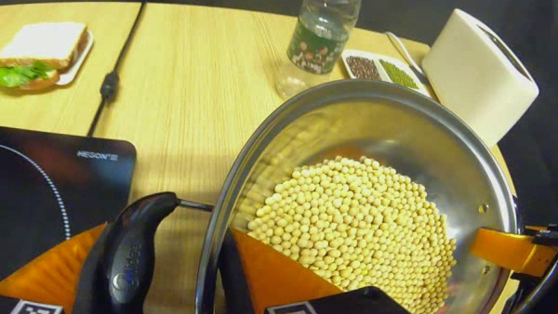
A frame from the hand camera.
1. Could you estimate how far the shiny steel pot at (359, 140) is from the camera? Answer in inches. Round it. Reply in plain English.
The depth at the shiny steel pot at (359, 140) is 9 inches.
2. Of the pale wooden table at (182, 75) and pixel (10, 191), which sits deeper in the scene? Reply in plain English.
As for the pale wooden table at (182, 75) and pixel (10, 191), the farther away is the pale wooden table at (182, 75).
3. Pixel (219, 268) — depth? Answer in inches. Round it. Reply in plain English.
Pixel (219, 268) lies at roughly 5 inches from the camera.
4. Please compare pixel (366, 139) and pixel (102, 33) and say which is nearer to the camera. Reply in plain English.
Comparing how far pixel (366, 139) and pixel (102, 33) are from the camera, the nearer is pixel (366, 139).
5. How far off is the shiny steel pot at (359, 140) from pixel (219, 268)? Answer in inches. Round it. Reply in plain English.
Going straight from pixel (219, 268) to the shiny steel pot at (359, 140) covers 6 inches.
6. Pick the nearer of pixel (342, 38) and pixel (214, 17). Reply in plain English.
Measured from the camera, the closer of pixel (342, 38) and pixel (214, 17) is pixel (342, 38).
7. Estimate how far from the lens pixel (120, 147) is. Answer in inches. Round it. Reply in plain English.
From the look of it, pixel (120, 147) is 8 inches from the camera.
